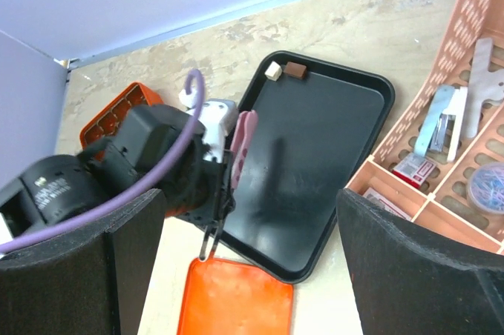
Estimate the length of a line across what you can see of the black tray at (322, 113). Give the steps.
Actual span ~ 34.1 cm
Edges: (242, 256), (335, 64)
Span in pixels = sqrt((335 - 242)**2 + (256 - 64)**2) = 213 px
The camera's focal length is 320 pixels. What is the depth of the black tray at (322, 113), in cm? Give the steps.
Distance = focal length * actual span / span in pixels = 320 * 34.1 / 213 = 51.2 cm
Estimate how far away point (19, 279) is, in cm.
5.8
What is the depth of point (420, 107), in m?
0.44
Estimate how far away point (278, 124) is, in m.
0.56
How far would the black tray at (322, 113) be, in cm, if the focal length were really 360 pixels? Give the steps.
Distance = focal length * actual span / span in pixels = 360 * 34.1 / 213 = 57.6 cm
